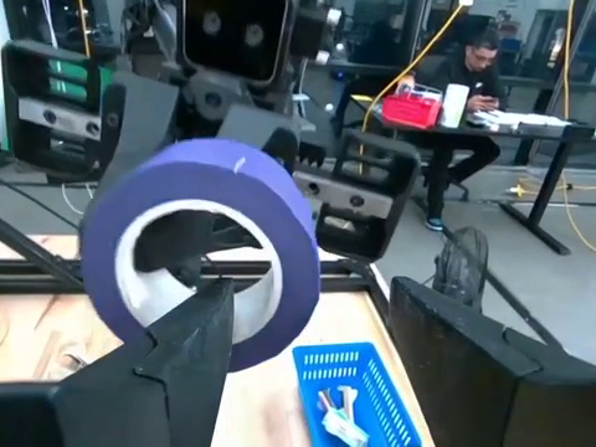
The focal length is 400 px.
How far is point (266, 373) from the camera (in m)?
0.56
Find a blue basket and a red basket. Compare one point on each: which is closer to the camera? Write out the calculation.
Blue basket: at (334, 365), depth: about 54.5 cm
Red basket: at (411, 109), depth: about 241.8 cm
Comparison: 54.5 < 241.8
Closer: blue basket
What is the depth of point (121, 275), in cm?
10.3
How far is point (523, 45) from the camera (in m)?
3.80
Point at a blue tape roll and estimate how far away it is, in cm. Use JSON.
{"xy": [215, 175], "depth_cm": 9.3}
